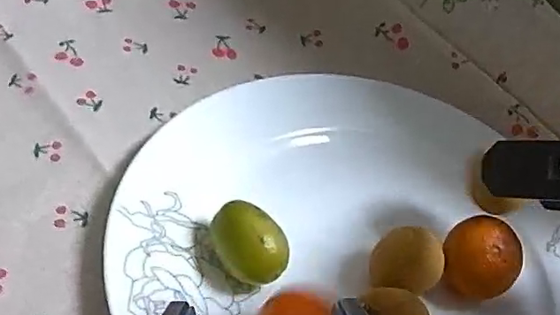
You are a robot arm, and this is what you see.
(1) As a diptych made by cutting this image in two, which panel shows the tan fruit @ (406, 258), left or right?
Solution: right
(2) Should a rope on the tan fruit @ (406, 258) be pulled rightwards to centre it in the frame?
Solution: no
